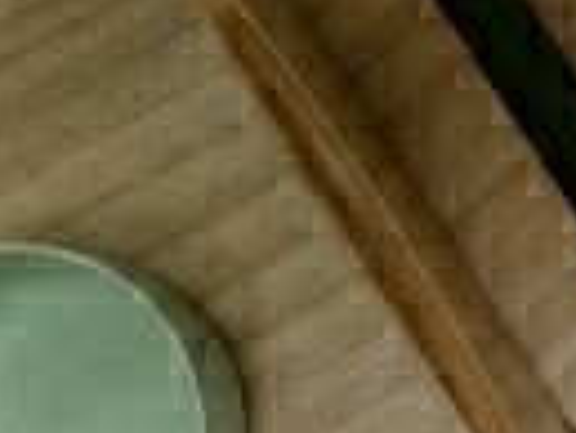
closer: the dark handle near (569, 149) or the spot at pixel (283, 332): dark handle near (569, 149)
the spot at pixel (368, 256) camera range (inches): 13.6
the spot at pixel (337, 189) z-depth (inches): 13.9
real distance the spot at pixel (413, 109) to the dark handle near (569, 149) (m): 0.091
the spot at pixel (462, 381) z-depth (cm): 33.9
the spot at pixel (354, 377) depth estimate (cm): 42.7
